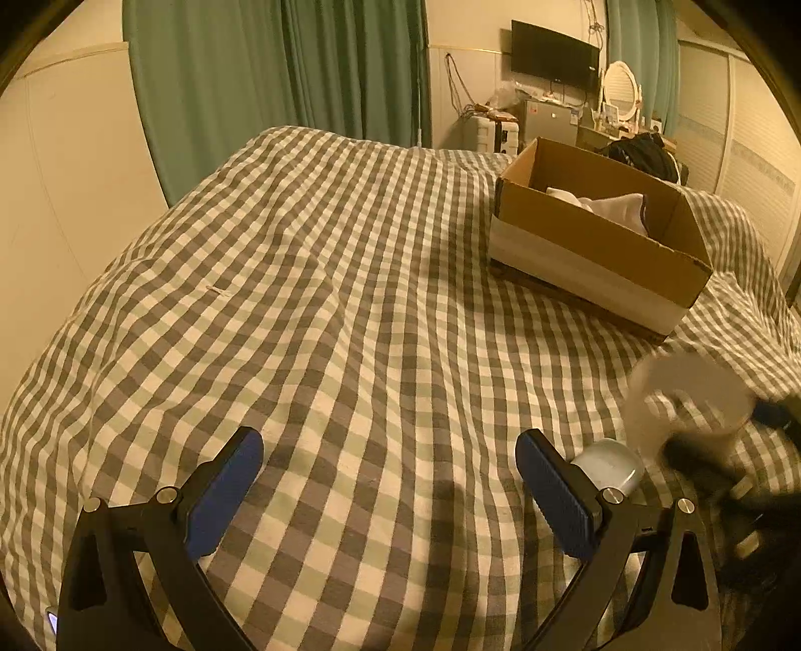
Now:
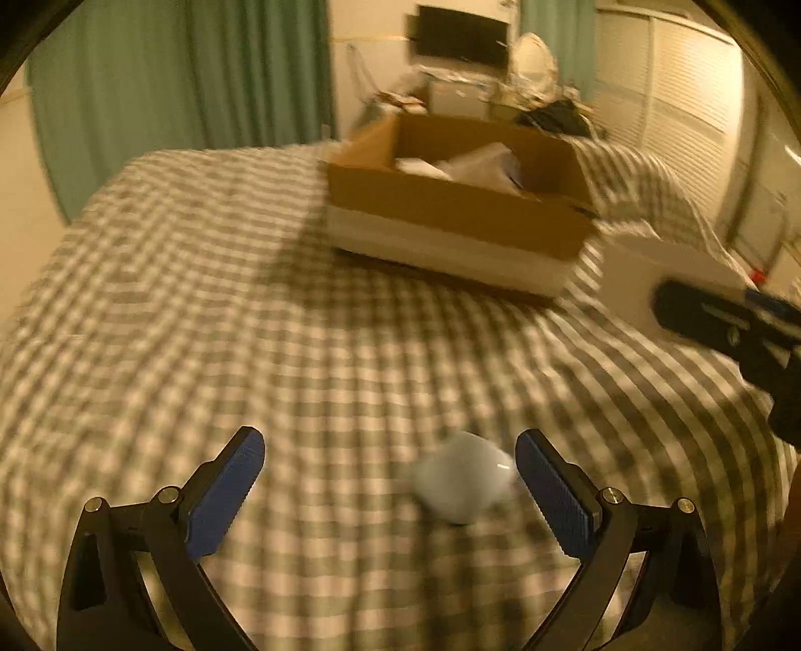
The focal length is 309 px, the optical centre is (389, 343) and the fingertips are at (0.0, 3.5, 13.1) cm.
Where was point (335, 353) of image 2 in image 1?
[498, 355]
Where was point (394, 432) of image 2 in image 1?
[552, 432]
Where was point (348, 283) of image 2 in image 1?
[501, 293]
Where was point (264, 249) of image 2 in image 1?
[418, 244]
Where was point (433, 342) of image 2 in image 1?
[577, 359]
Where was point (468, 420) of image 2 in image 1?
[606, 429]
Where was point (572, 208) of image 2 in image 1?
[696, 264]
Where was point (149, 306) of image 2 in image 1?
[318, 273]
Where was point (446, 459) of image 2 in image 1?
[595, 461]
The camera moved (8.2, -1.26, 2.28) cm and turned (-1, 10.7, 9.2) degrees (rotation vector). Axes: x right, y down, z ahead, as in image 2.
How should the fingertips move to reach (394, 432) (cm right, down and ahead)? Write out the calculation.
Same point in image 1: (552, 432)
Lens distortion: too large to triangulate
Depth by eye ≈ 18.2 cm
Right of the camera ≈ 0.3 cm
Down from the camera ≈ 5.4 cm
Offset = (right, down, depth) - fingertips = (0.3, 5.4, 18.2) - (0.0, 3.5, 13.1) = (0.3, 1.9, 5.1) cm
Is that point where the fingertips would close? no
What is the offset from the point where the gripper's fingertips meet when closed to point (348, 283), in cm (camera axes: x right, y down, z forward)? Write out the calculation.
Same point in image 1: (501, 293)
Lens distortion: too large to triangulate
Depth by eye ≈ 27.4 cm
Right of the camera = (x - centre x) · depth / focal length = (348 - 389) · 27.4 / 309 = -3.6 cm
Down from the camera = (y - centre y) · depth / focal length = (283 - 343) · 27.4 / 309 = -5.3 cm
Offset = (right, down, depth) - fingertips = (-3.6, -5.3, 27.4) - (0.0, 3.5, 13.1) = (-3.6, -8.8, 14.3) cm
Is that point where the fingertips would close? no
